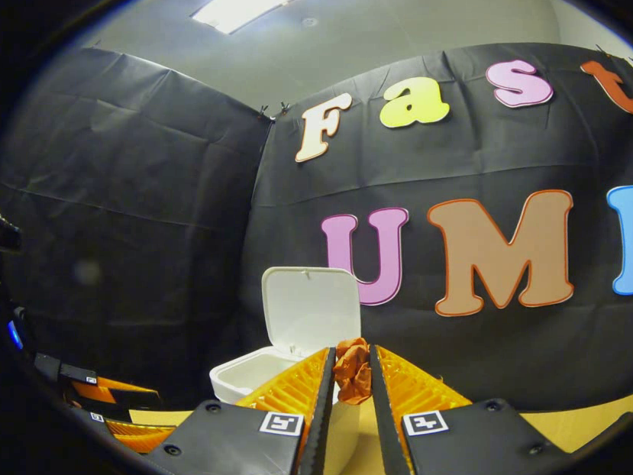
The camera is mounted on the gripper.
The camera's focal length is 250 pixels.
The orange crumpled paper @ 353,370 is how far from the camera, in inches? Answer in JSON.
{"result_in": 4.8}

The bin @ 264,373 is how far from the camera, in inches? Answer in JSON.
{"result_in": 13.8}

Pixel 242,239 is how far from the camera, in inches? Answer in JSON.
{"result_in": 42.8}

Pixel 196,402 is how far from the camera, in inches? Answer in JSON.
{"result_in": 30.5}

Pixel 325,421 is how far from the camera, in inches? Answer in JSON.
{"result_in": 2.6}

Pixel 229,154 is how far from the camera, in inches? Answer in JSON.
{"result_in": 41.4}

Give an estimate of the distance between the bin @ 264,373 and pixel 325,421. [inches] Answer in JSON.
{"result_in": 13.7}

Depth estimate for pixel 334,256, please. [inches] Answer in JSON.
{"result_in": 29.6}

